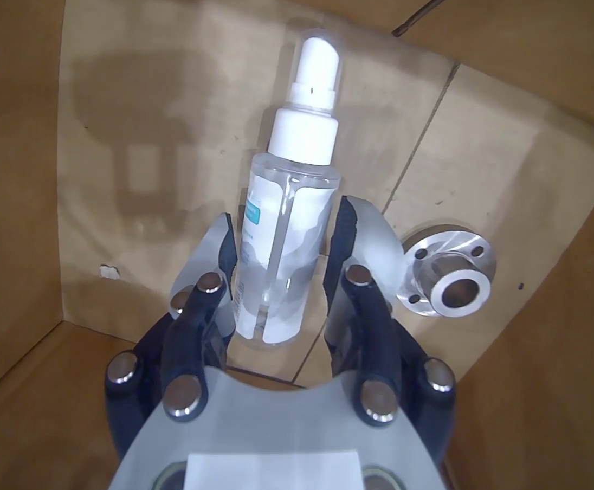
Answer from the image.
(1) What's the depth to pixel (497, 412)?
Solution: Approximately 162 millimeters.
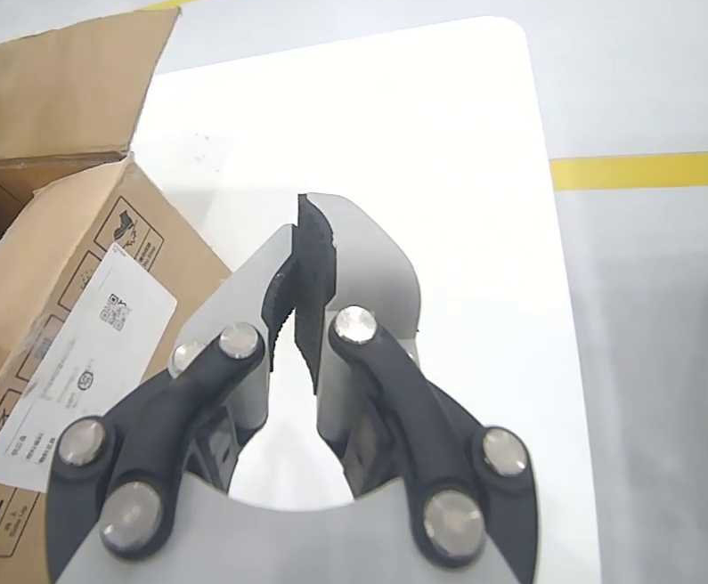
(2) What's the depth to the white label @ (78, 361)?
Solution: Approximately 230 millimeters.
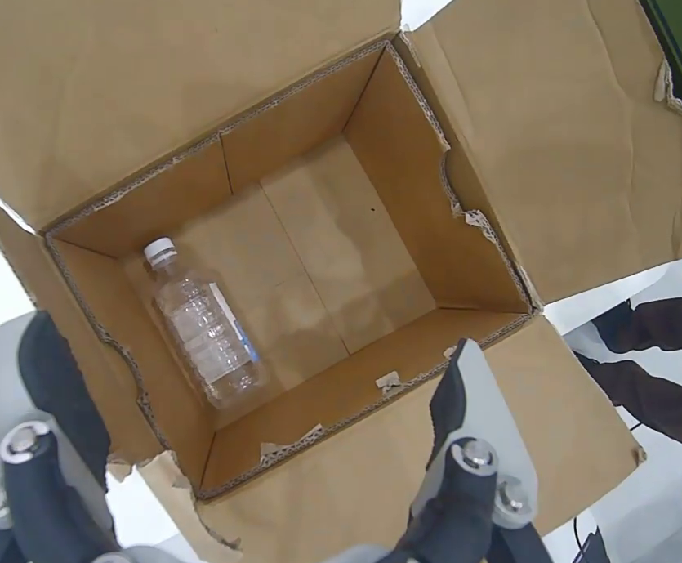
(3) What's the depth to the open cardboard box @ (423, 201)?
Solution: Approximately 385 millimeters.
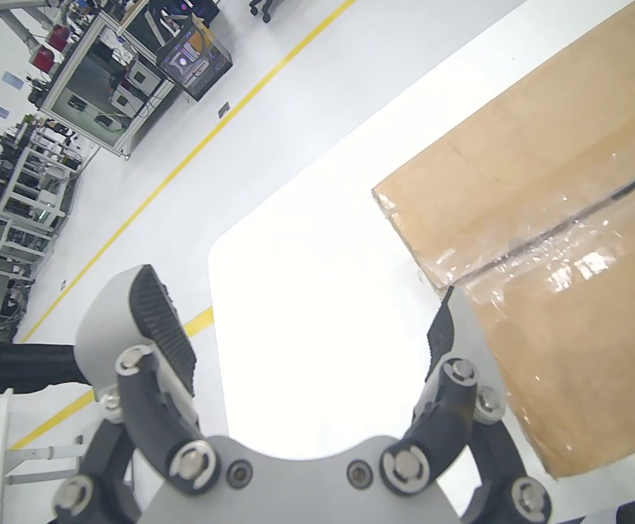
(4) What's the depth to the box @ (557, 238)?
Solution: Approximately 179 millimeters.
